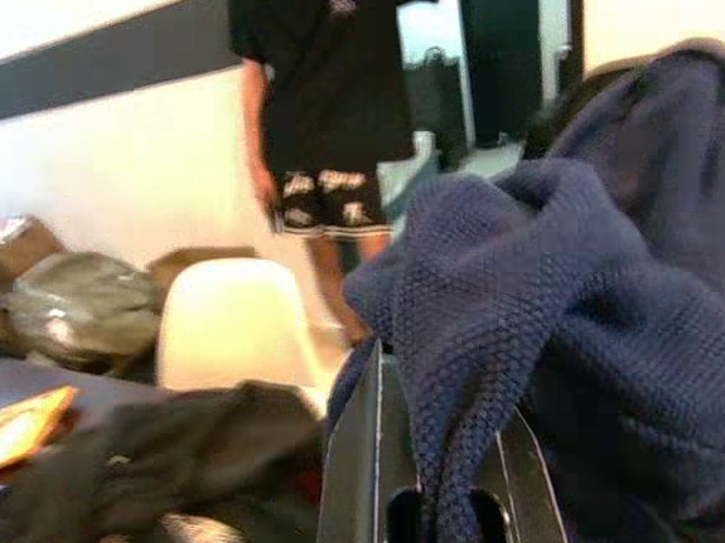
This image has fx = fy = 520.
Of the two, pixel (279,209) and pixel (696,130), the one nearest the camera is pixel (696,130).
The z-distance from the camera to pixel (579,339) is 7.7 cm.
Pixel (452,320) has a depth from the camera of 7.4 cm.
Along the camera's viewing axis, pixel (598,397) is 7.9 cm out.
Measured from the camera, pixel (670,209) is 11.5 cm away.
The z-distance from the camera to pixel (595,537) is 9.0 cm.
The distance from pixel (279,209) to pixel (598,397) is 148.4 cm.
